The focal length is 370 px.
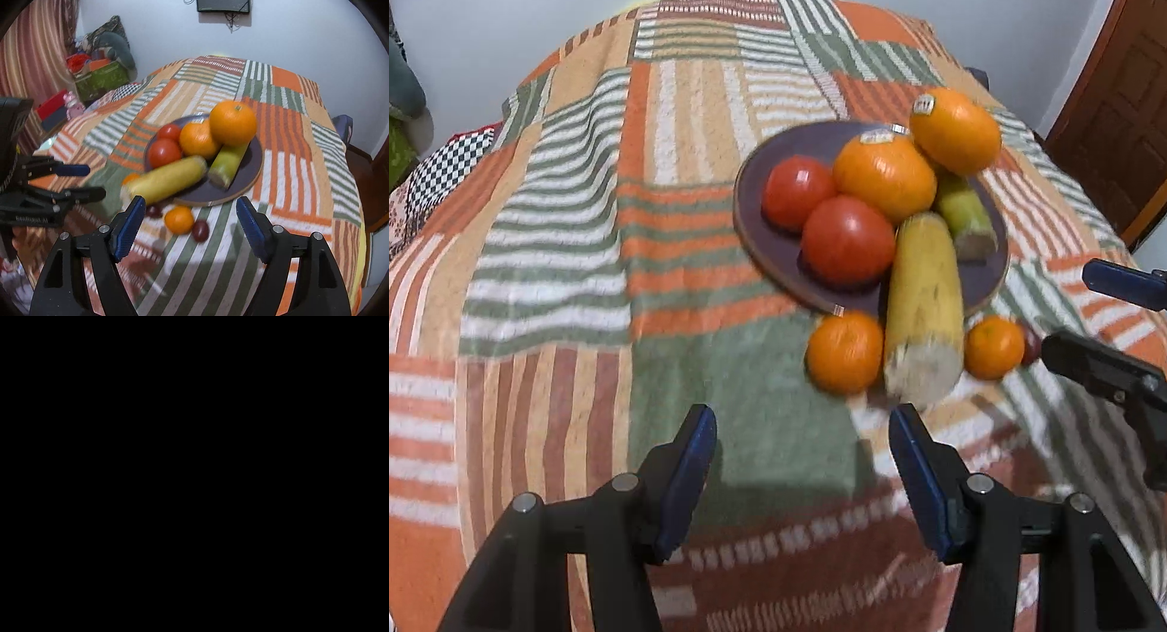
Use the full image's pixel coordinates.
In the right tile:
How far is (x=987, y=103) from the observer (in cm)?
41.7

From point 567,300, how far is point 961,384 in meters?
0.23

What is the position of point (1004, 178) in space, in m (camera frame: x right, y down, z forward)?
(0.216, -0.134, 0.285)

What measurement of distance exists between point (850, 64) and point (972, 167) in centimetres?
28.3

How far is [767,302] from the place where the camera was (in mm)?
201

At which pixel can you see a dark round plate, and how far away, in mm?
[756, 172], 238 mm

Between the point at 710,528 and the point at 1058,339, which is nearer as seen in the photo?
the point at 1058,339

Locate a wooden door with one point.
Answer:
(1161, 84)

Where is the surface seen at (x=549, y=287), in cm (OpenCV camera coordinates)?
(-14.3, -1.8, 19.5)

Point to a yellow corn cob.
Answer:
[925, 298]

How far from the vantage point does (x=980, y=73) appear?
41.33 inches

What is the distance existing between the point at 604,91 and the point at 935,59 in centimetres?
48.4

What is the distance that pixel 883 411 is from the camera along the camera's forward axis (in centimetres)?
16.6

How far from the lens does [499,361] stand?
0.17m

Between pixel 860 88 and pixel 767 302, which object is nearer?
pixel 767 302

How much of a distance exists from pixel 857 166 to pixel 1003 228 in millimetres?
121

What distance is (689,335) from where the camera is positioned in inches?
7.27

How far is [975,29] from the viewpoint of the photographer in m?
1.04

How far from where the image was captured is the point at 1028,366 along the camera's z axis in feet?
0.57

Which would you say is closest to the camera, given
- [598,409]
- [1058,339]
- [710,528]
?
[1058,339]
